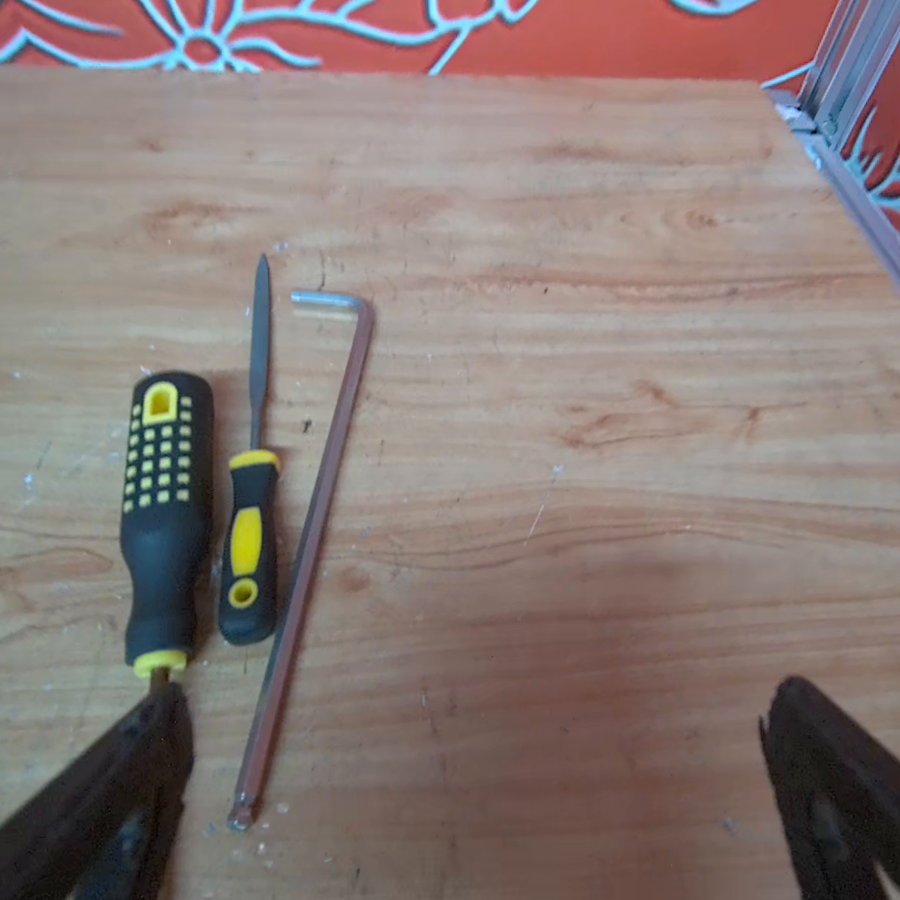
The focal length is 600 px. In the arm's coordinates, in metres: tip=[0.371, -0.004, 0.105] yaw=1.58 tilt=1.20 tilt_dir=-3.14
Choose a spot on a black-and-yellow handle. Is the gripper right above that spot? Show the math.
Black-and-yellow handle: pixel (249, 544)
Spot straight below the gripper: (468, 807)
Gap right in the image: about -0.069 m
Gap up in the image: about 0.064 m
Image right, in the arm's axes = (cos(yaw), sin(yaw)) = (cos(1.58), sin(1.58)) = (-0.009, 1.000)
Image up, in the arm's axes = (-sin(yaw), cos(yaw)) = (-1.000, -0.009)
Move = gap right * image right + gap up * image up = -0.069 * (-0.009, 1.000) + 0.064 * (-1.000, -0.009) = (-0.063, -0.070) m
New position = tip + move = (0.371, -0.004) + (-0.063, -0.070) = (0.308, -0.074) m
Distance to move = sqrt((-0.063)^2 + (-0.070)^2) = 0.094 m
Lined up (within 0.02 m)? 0.094 >= 0.02, so no
